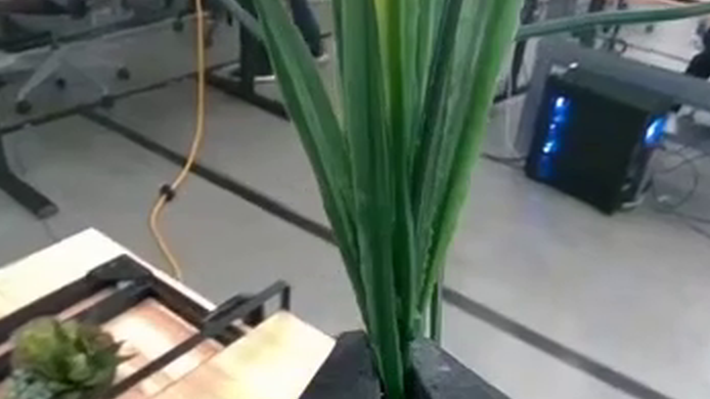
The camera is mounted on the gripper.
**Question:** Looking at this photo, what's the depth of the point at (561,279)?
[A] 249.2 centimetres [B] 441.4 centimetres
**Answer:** A

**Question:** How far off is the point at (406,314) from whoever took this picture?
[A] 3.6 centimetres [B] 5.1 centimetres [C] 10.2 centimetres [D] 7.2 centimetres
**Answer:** C

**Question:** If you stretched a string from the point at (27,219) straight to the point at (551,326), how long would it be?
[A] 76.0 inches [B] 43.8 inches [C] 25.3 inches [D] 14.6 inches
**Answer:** A

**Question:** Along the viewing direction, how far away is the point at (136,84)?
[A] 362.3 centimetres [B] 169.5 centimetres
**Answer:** A

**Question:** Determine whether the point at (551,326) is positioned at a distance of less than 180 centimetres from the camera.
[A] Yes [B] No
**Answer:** B

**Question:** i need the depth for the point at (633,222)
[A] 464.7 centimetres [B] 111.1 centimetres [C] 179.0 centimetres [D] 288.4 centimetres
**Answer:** D

